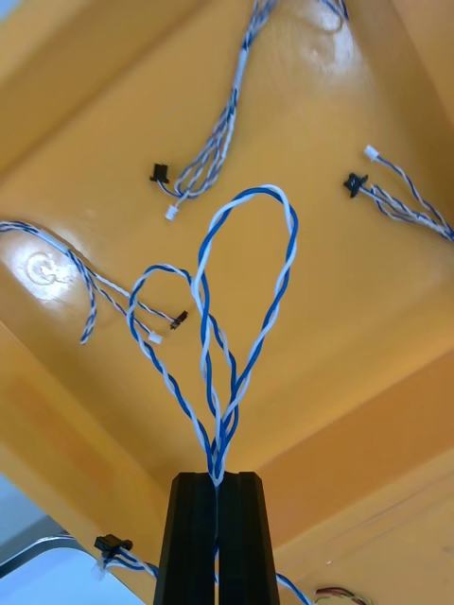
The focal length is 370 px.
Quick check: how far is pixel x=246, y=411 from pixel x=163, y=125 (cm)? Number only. 19.7
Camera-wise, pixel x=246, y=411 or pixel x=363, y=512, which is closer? pixel x=363, y=512
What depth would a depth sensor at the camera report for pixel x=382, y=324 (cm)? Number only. 25.3
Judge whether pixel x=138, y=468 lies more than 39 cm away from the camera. no
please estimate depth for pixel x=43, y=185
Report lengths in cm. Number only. 22.2
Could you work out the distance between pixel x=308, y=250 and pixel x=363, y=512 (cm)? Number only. 16.1
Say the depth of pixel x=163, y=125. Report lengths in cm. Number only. 21.4
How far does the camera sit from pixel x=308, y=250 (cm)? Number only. 23.7
